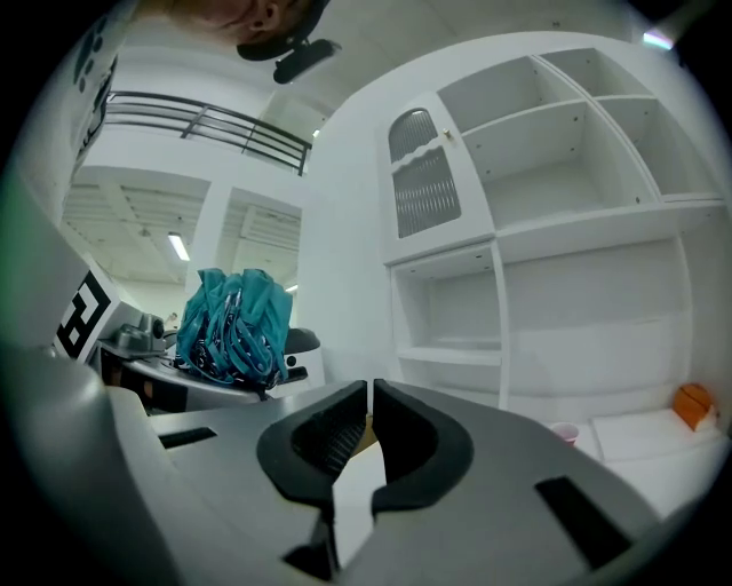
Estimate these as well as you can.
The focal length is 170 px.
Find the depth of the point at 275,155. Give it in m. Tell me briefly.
The estimated depth of the point at 275,155 from the camera is 2.02 meters.
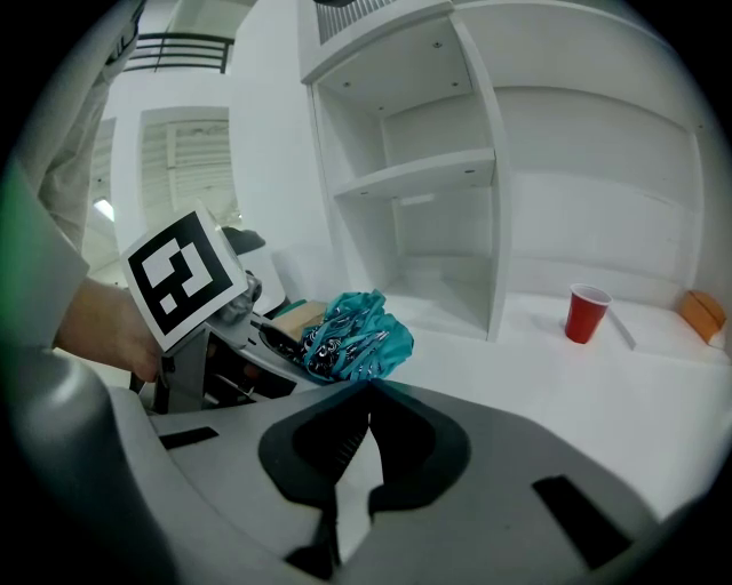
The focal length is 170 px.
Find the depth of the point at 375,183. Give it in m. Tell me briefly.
The estimated depth of the point at 375,183 from the camera is 0.24 meters.
